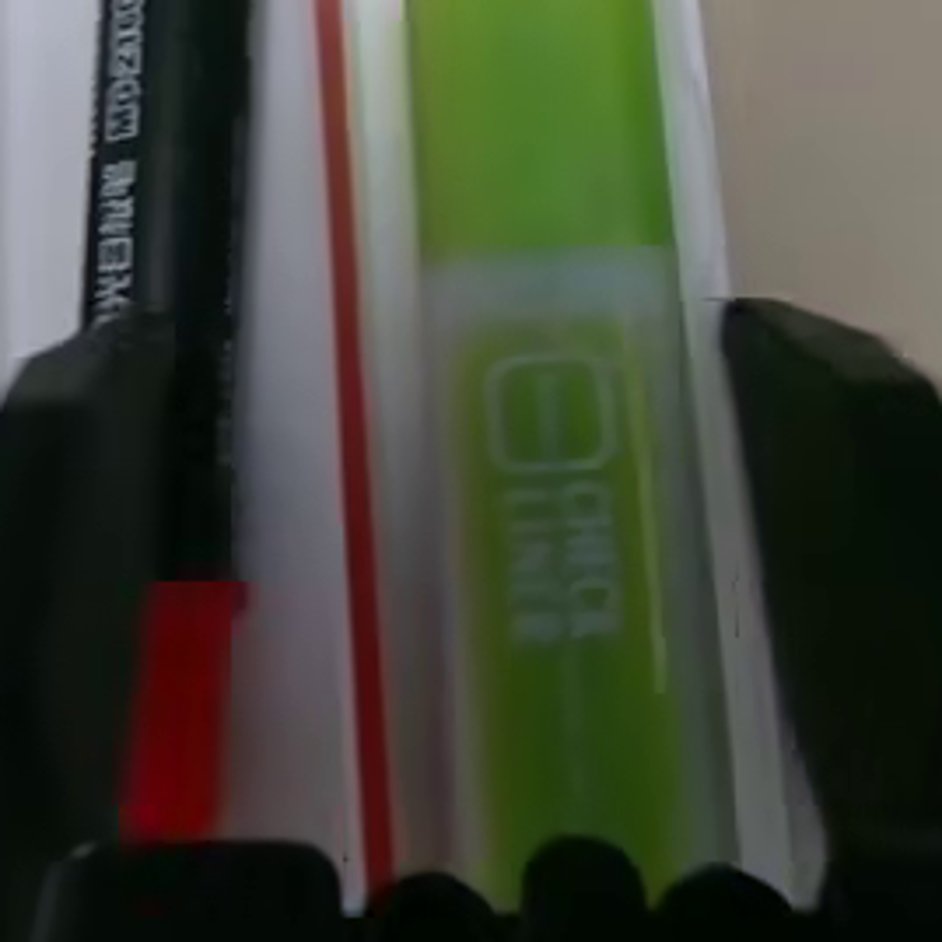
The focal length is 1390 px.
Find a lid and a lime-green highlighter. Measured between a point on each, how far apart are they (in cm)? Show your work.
Lid: at (527, 29), depth ≈ 14.4 cm
Lime-green highlighter: at (579, 614), depth ≈ 13.0 cm
Difference in the image plane ≈ 5.8 cm
Depth difference = 14.4 − 13.0 = 1.4 cm
Distance = √(difference in the image plane² + depth difference²) = √(5.8² + 1.4²) = 6.0 cm
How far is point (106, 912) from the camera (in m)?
0.07
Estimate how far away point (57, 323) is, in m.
0.17
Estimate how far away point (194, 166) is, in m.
0.15
